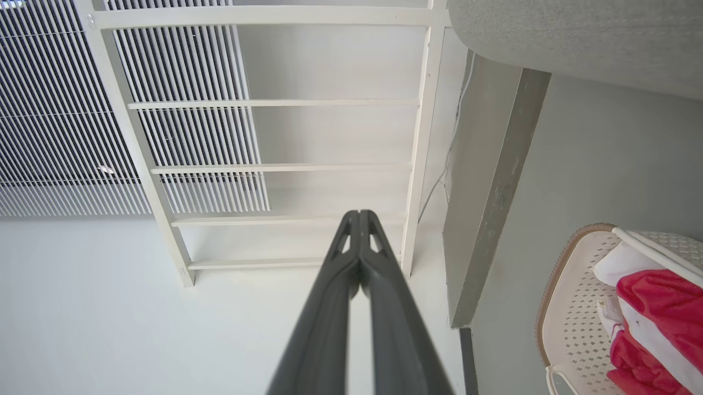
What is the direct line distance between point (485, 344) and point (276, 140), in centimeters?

106 centimeters

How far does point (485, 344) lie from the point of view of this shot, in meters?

0.91 meters

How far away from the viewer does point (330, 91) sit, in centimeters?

97 centimeters

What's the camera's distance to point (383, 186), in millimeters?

1133 millimeters

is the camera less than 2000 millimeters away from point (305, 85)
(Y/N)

Y

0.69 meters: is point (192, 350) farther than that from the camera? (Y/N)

Y

